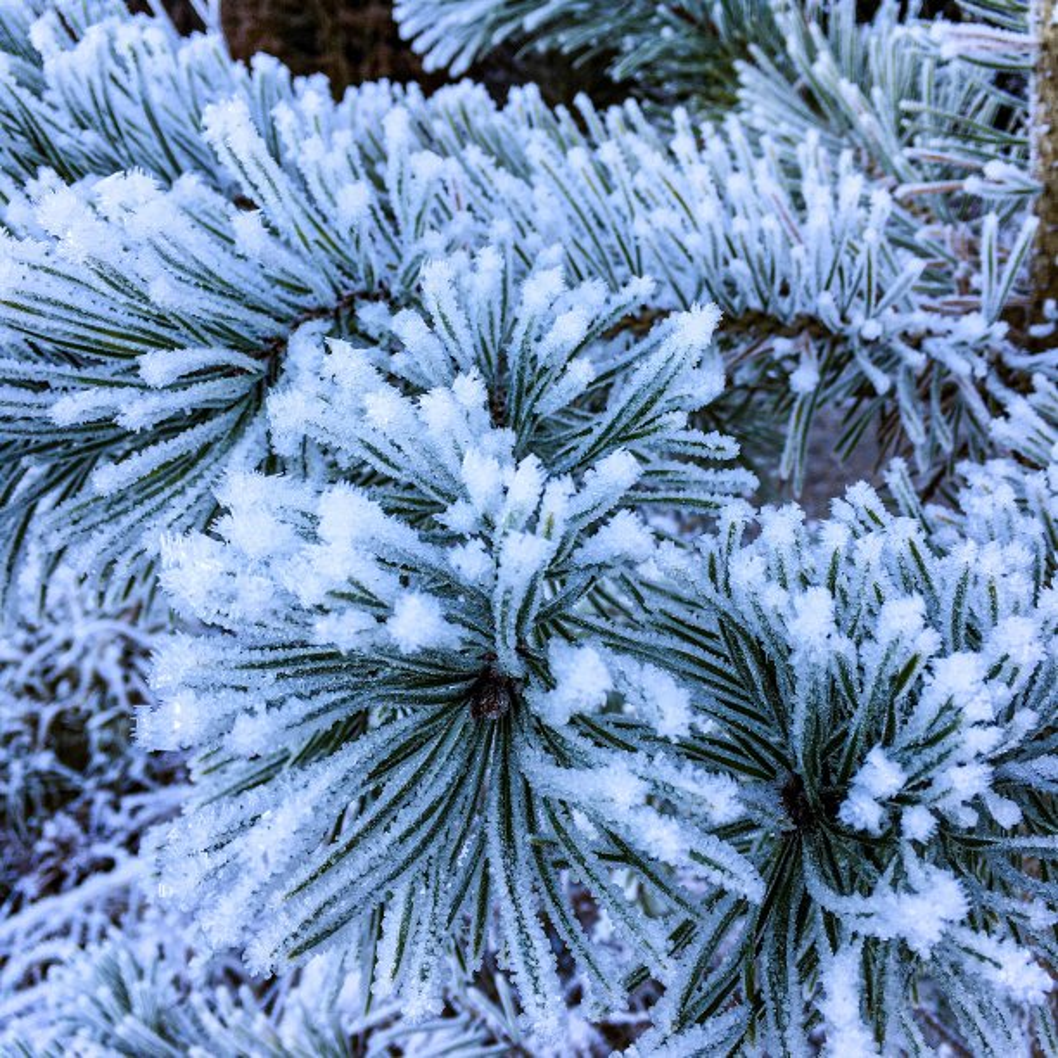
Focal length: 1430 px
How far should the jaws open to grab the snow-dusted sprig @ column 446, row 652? approximately 0.10 meters
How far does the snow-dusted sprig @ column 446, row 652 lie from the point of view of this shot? approximately 0.27 meters
